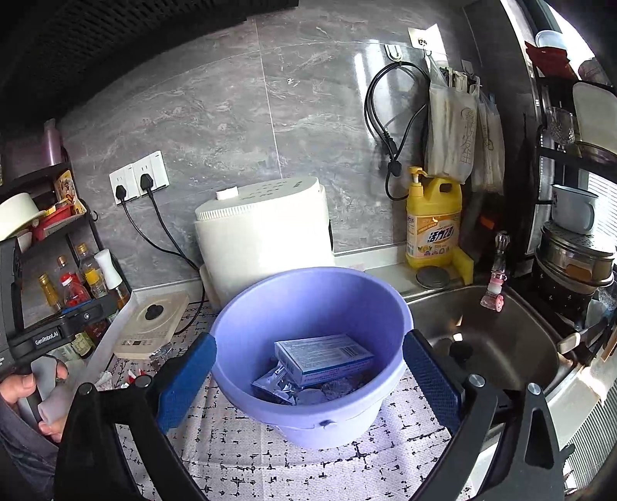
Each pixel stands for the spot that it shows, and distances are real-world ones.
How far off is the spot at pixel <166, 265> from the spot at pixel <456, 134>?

About 77.1 cm

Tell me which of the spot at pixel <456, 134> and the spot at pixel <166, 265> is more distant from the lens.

The spot at pixel <166, 265>

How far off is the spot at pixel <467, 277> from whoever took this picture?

About 45.3 cm

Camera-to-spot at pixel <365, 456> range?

About 21.2 cm

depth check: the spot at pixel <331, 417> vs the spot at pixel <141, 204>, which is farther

The spot at pixel <141, 204>

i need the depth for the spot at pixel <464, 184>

About 46.5 cm

